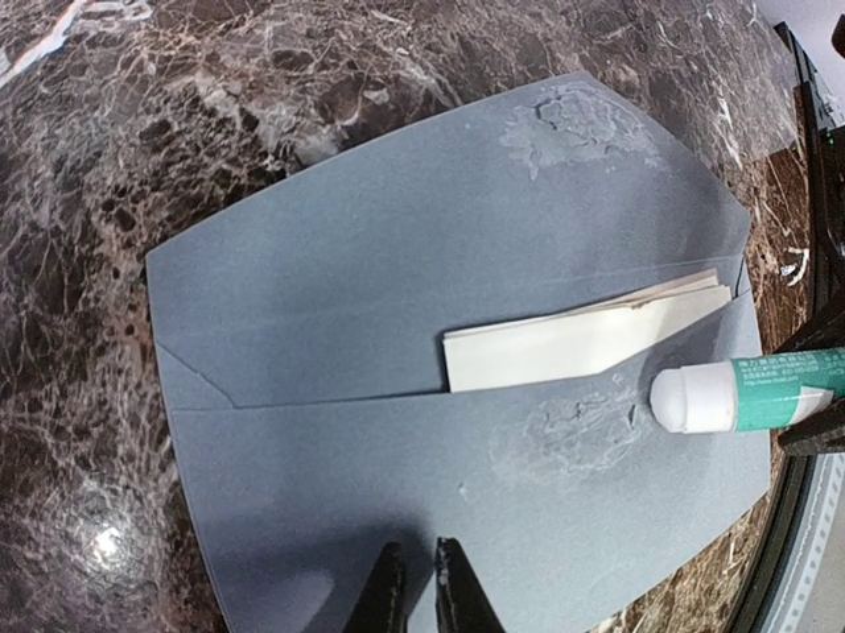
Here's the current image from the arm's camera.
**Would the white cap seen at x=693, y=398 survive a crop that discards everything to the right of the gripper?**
no

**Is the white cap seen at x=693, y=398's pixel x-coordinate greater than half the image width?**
yes

